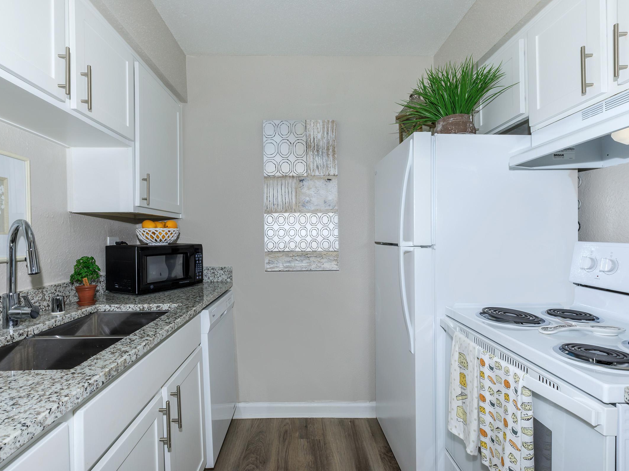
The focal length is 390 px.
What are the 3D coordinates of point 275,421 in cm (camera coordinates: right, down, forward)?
(-27, 127, 269)

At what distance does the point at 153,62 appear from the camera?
2150mm

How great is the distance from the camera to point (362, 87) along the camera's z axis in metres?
2.77

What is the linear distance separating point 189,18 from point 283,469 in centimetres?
258

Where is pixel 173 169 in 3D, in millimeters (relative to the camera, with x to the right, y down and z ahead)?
(-904, -421, 2538)

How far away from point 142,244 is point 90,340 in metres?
1.18

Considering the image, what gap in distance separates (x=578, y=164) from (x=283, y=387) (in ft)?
7.25

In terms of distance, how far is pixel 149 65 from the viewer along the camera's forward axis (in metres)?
2.16

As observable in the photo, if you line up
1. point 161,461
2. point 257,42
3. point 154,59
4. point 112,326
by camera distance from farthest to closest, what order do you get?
point 257,42, point 154,59, point 112,326, point 161,461

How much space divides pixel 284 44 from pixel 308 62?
23 cm

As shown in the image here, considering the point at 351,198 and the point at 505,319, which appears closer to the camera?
the point at 505,319

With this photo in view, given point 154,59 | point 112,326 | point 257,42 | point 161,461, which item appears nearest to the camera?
point 161,461

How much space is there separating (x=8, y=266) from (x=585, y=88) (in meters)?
2.04

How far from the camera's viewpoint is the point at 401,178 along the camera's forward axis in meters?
1.92

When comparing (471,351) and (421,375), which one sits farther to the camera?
(421,375)

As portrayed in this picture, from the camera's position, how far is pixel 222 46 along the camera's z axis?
262cm

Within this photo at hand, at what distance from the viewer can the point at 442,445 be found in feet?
5.76

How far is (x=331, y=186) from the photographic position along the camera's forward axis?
2.74 metres

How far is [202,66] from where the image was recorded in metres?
2.76

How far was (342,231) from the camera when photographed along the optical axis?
276cm

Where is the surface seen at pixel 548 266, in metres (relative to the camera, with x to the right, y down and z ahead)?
(1.05, 0.14, 1.75)

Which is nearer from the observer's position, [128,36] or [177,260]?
[128,36]

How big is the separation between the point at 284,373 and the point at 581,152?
219cm
